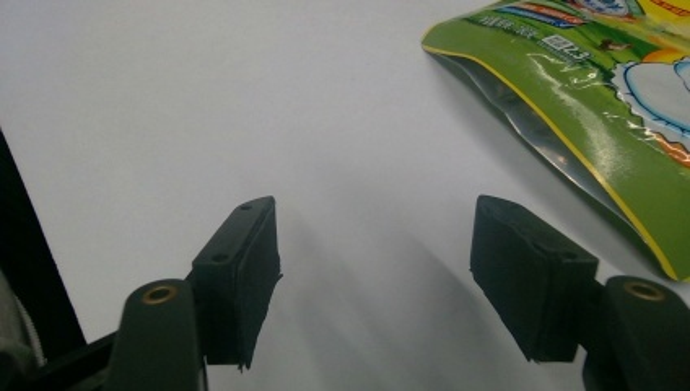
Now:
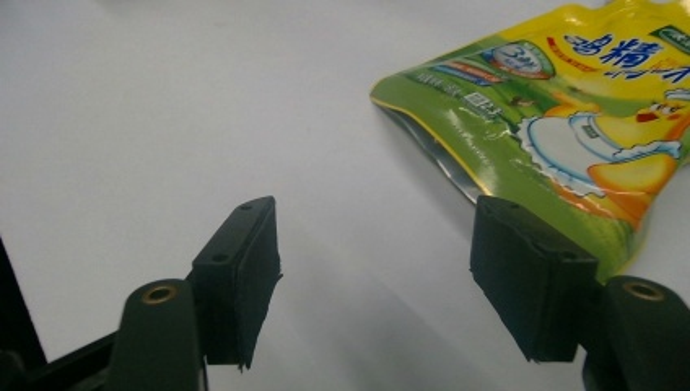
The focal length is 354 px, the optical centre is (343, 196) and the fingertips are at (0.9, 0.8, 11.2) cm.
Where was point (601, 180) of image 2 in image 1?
out of view
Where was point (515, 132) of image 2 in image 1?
[608, 79]
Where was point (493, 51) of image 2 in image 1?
out of view
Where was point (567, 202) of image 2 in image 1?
[677, 162]
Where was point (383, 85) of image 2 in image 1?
[437, 31]
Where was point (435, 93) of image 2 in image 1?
[505, 37]
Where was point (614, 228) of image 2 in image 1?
out of view
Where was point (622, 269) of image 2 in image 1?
out of view
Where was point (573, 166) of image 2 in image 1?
[684, 120]
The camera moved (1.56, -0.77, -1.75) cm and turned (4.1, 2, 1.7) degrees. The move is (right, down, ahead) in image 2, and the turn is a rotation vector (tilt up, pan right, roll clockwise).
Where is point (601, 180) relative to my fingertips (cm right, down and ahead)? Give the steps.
Match in image 1: out of view, so can't triangulate
Depth ≈ 12.9 cm
Right of the camera = (x - centre x) × depth / focal length = (601 - 343) × 12.9 / 354 = 9.4 cm
Down from the camera = (y - centre y) × depth / focal length = (180 - 196) × 12.9 / 354 = -0.6 cm
Offset = (right, down, depth) - fingertips = (9.4, -0.6, 12.9) - (0.9, 0.8, 11.2) = (8.5, -1.4, 1.7) cm
If I closed now, would that point be between the fingertips? no
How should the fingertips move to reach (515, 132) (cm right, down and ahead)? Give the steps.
Match in image 1: (608, 79)
Lens distortion: small
Corrected for the turn = (608, 79) rotated by (-4.1, -2, -1.7) degrees = (581, 102)
Shift in x = 581 - 515 = 66 px
Pixels from centre = 581 - 343 = 238 px
Depth = (focal length × move right - pixels from centre × move ahead) / shift = (354 × 1.56 - 238 × (-1.75)) / 66 = (552.24 - (-416.5)) / 66 = 968.74 / 66 = 14.7 cm
Right of the camera = (x - centre x) × depth / focal length = (515 - 343) × 14.7 / 354 = 7.1 cm
Down from the camera = (y - centre y) × depth / focal length = (132 - 196) × 14.7 / 354 = -2.7 cm
Offset = (right, down, depth) - fingertips = (7.1, -2.7, 14.7) - (0.9, 0.8, 11.2) = (6.2, -3.5, 3.5) cm
If I closed now, would that point be between the fingertips? no
